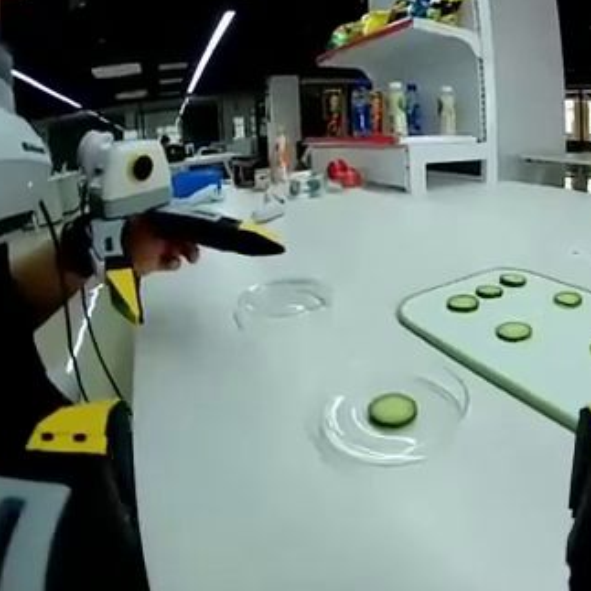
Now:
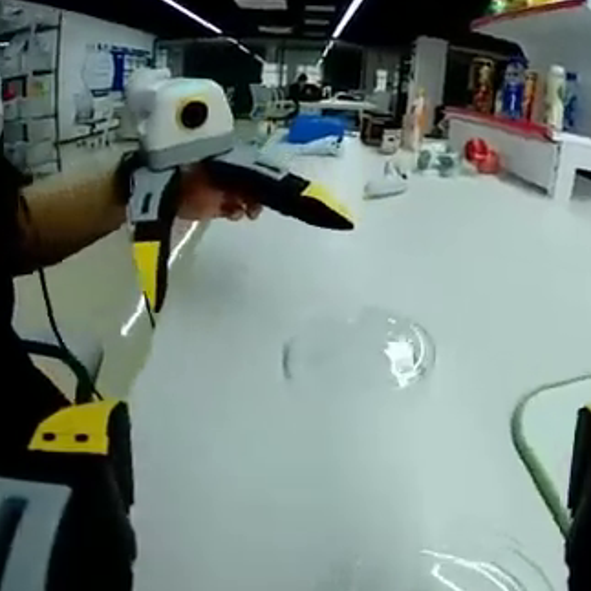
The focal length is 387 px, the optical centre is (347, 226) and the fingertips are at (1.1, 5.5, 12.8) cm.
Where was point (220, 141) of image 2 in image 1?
[162, 193]
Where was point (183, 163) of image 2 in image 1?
[131, 214]
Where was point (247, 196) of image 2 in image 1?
[186, 242]
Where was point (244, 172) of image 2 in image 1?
[183, 220]
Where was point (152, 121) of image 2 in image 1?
[106, 176]
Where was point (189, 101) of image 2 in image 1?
[138, 155]
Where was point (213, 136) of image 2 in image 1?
[157, 187]
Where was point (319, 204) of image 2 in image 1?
[254, 235]
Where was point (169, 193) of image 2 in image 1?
[124, 238]
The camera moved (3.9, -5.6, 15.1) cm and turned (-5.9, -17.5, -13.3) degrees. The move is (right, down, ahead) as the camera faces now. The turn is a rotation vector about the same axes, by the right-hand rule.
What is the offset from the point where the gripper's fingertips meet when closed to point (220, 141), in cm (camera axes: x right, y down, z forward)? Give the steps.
Same point in image 1: (162, 193)
Lens distortion: too large to triangulate
Depth ≈ 30.3 cm
Right of the camera ≈ -10.5 cm
Down from the camera ≈ -7.0 cm
From the fingertips = (right, down, depth) - fingertips = (-10.5, -7.0, 30.3) - (1.1, 5.5, 12.8) = (-11.6, -12.5, 17.5) cm
Between the fingers? no
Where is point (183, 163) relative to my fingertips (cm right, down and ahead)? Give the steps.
Same point in image 1: (131, 214)
Lens distortion: too large to triangulate
Depth ≈ 29.2 cm
Right of the camera ≈ -13.3 cm
Down from the camera ≈ -5.1 cm
From the fingertips = (right, down, depth) - fingertips = (-13.3, -5.1, 29.2) - (1.1, 5.5, 12.8) = (-14.4, -10.6, 16.4) cm
Between the fingers? no
